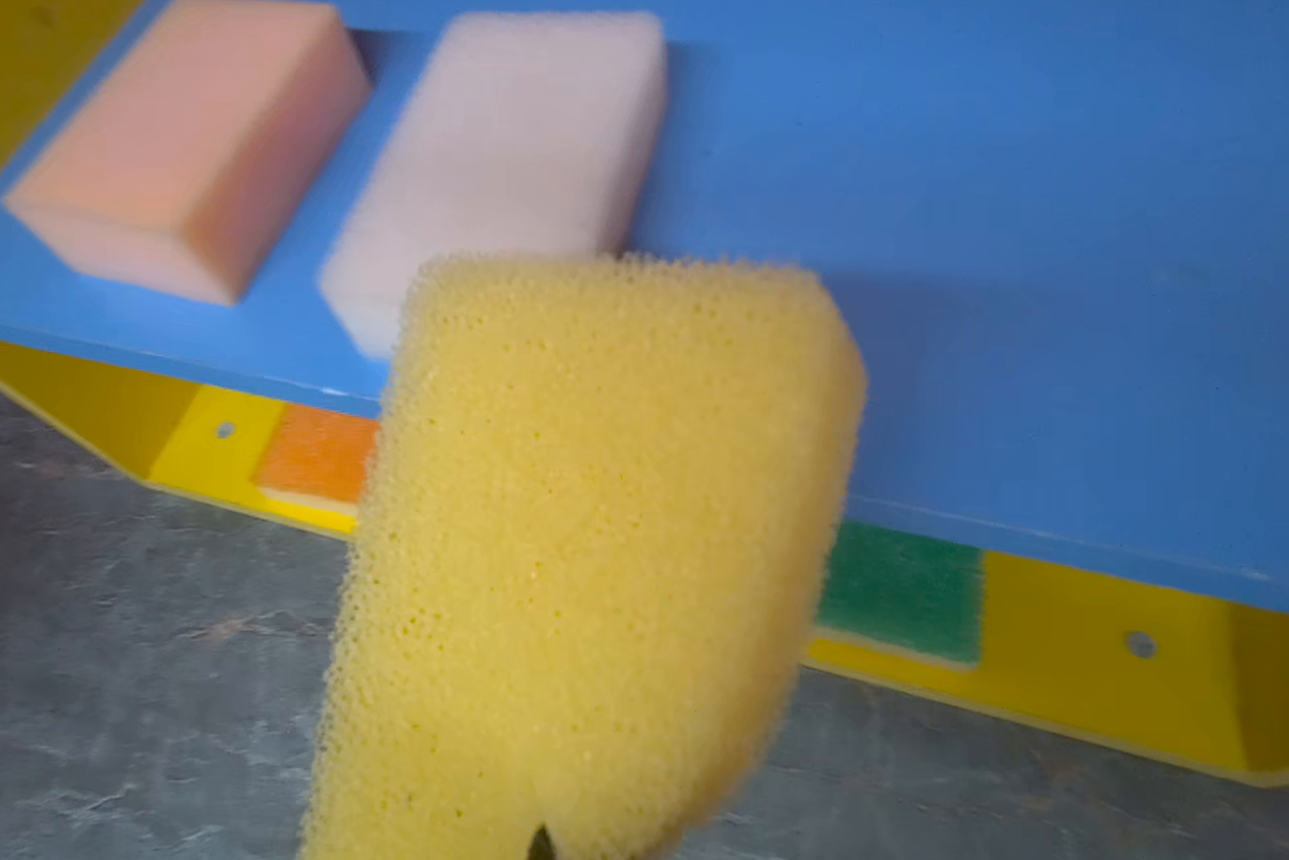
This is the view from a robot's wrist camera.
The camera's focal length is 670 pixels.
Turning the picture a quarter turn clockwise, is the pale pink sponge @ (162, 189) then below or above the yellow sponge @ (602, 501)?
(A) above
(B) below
A

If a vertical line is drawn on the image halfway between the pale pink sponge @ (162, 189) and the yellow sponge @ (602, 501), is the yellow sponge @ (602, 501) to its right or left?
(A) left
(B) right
B

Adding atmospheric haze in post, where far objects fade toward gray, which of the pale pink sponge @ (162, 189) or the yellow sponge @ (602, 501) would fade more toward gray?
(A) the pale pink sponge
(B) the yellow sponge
A

